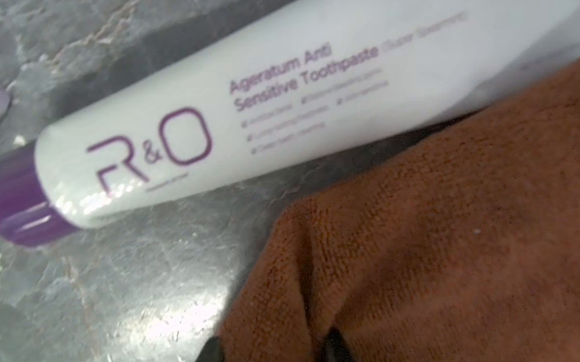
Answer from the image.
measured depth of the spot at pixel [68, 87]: 0.102 m
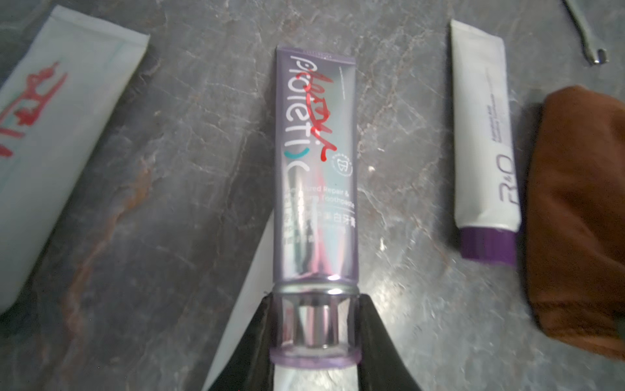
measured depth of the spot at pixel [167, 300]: 0.114 m
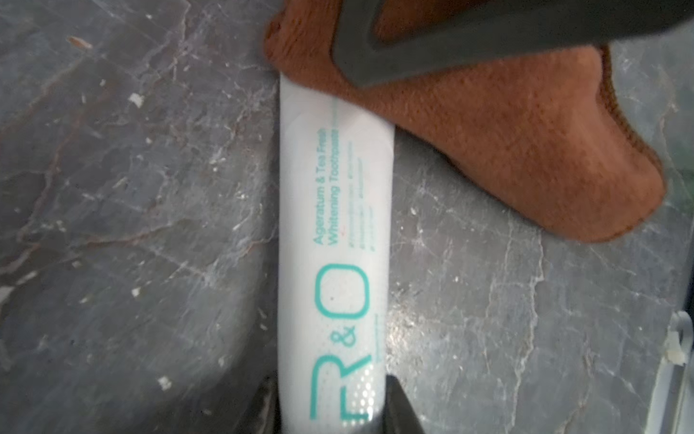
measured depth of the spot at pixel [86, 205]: 0.091 m
